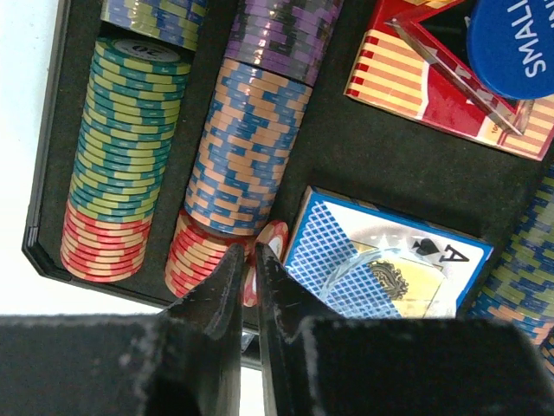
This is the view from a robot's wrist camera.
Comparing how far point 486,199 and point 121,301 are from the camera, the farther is point 121,301.
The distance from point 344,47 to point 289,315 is 11.9 cm.
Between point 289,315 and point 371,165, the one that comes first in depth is point 289,315.
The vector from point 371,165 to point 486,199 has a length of 5.8 cm.
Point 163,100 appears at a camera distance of 14.6 cm.
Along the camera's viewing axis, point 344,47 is 15.5 cm out.
